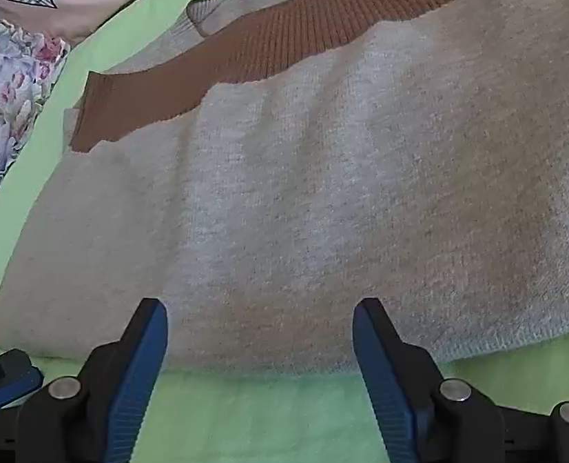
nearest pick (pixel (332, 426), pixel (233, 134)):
Pixel (332, 426)
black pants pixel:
No black pants in view
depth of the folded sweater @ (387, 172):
17 cm
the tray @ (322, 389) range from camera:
Not in this picture
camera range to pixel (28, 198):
45 cm
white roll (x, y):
Not in the image
